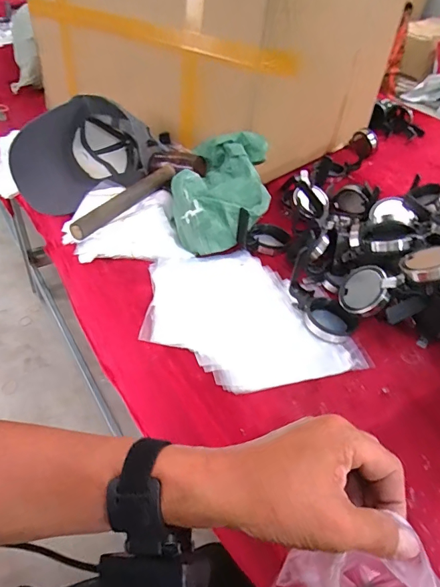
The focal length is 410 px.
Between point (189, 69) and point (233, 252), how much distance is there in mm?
345

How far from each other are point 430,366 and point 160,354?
0.347m

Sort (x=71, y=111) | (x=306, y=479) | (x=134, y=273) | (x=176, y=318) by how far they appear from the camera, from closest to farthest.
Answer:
1. (x=306, y=479)
2. (x=176, y=318)
3. (x=134, y=273)
4. (x=71, y=111)

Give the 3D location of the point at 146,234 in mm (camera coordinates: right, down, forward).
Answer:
(-114, -92, 637)

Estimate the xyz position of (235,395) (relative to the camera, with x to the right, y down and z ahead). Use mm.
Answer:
(17, 117, 470)

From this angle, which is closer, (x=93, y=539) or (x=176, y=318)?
(x=176, y=318)

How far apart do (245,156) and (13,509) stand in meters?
0.562

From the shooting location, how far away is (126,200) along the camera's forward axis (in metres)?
0.667

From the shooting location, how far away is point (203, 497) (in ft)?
0.773

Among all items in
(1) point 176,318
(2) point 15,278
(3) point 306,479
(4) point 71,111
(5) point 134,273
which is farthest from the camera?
(2) point 15,278

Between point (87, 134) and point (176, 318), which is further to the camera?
point (87, 134)

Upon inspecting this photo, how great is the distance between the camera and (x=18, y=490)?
269mm

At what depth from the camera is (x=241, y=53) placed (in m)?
0.635

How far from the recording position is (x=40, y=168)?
34.47 inches

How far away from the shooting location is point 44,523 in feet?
0.887

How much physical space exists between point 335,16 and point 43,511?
92.2cm

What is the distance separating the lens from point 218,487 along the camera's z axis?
236mm

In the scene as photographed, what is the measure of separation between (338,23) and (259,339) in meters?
0.685

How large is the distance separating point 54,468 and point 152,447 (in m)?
0.067

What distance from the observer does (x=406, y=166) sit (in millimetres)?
1019

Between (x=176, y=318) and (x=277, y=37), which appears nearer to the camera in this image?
(x=176, y=318)

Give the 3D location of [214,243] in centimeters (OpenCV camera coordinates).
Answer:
(-0.8, -7.8, 63.1)

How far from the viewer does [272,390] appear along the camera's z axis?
1.560 feet
